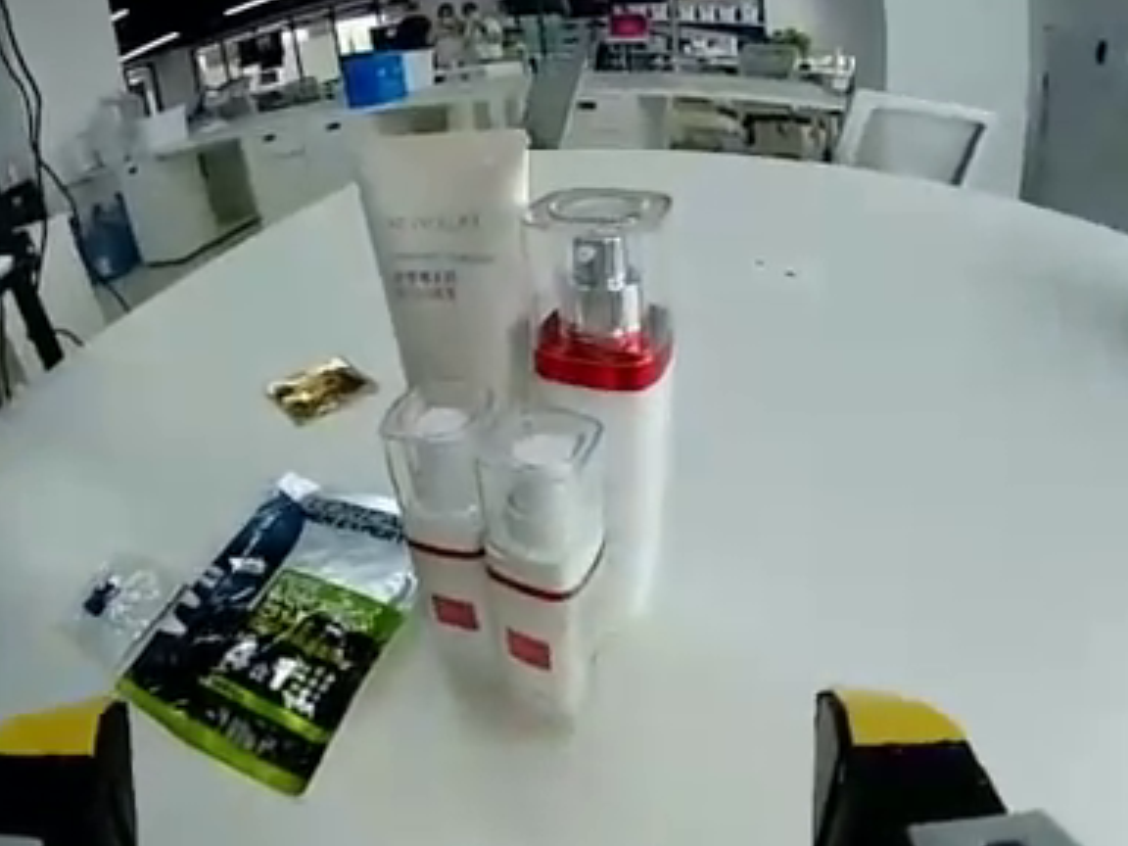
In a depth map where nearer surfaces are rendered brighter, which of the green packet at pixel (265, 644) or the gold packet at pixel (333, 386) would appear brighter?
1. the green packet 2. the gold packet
1
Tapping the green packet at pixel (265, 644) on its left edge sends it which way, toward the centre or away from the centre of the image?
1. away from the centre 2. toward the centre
2
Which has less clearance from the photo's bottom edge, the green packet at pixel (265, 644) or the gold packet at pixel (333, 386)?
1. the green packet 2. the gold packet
1
